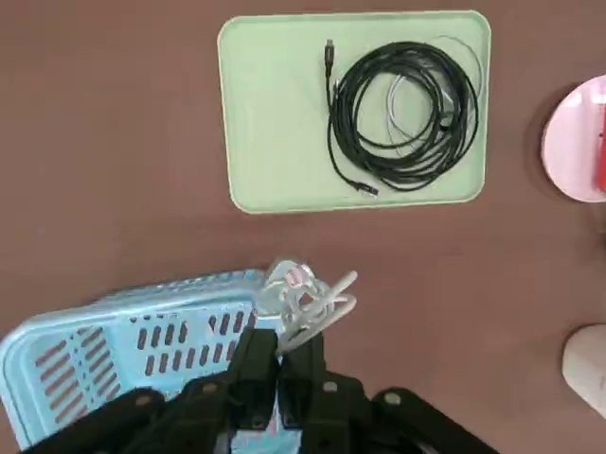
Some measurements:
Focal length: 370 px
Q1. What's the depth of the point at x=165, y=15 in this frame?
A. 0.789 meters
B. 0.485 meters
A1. B

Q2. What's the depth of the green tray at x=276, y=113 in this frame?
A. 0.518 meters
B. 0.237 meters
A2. A

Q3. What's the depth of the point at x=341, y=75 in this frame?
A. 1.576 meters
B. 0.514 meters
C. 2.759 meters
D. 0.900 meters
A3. B

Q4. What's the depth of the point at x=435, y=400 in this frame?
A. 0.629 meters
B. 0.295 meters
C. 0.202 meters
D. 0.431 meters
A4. A

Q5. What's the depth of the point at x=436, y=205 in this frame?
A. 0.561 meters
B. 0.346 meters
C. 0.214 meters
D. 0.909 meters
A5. A

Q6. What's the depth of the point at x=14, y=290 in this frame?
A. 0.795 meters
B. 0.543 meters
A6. B

